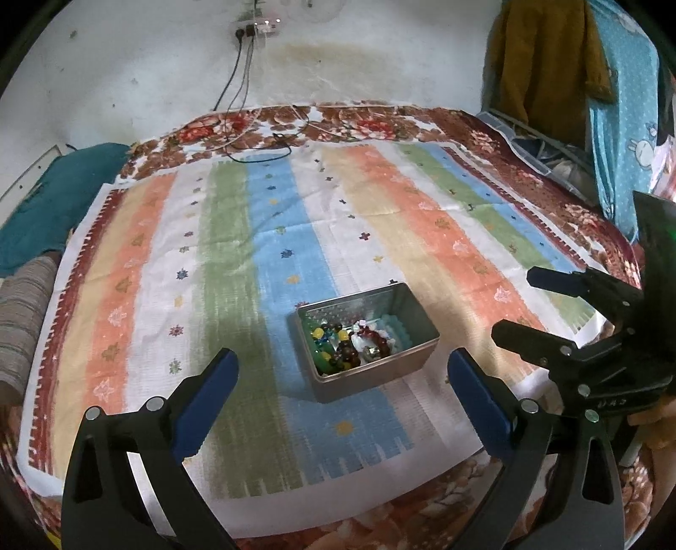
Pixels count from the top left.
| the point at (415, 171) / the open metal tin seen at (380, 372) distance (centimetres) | 60.8 |
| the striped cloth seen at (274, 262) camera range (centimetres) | 40.4 |
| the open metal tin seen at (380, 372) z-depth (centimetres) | 25.2 |
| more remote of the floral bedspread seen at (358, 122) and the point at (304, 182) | floral bedspread seen at (358, 122) |
